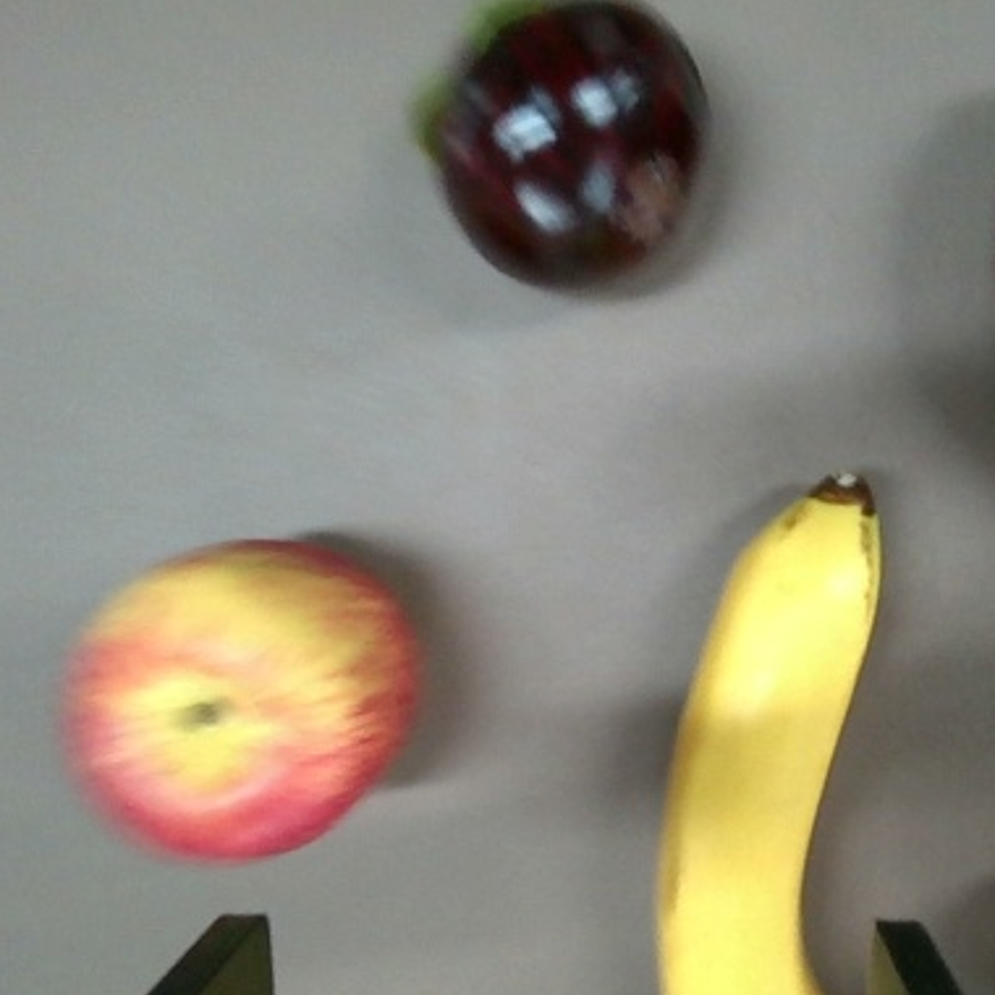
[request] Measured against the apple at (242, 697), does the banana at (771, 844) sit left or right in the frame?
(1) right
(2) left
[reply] (1) right
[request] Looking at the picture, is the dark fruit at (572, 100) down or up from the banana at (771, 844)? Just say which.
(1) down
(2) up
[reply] (2) up
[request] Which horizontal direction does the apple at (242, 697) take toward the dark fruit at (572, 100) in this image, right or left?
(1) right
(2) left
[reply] (1) right
